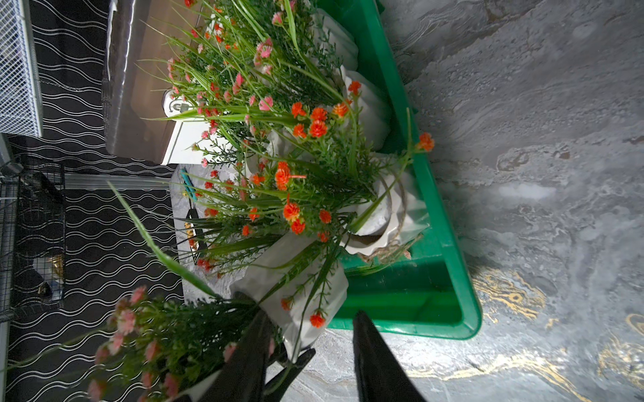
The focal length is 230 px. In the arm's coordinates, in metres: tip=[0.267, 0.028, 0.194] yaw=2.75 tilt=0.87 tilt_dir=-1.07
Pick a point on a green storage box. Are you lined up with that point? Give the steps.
Green storage box: pixel (417, 297)
Where the gripper would land if it went straight down: (436, 257)
Gap right in the image: about -0.016 m
Gap up in the image: about -0.040 m
Image right, in the arm's axes = (cos(yaw), sin(yaw)) = (cos(2.75), sin(2.75)) = (-0.924, 0.382)
Image up, in the arm's axes = (-sin(yaw), cos(yaw)) = (-0.382, -0.924)
Move = gap right * image right + gap up * image up = -0.016 * (-0.924, 0.382) + (-0.040) * (-0.382, -0.924) = (0.030, 0.031) m
Goal = tip + move = (0.267, 0.028) + (0.030, 0.031) = (0.297, 0.059) m
Length of the move = sqrt(0.030^2 + 0.031^2) = 0.043 m
Lined up (within 0.02 m)? 0.043 >= 0.02, so no
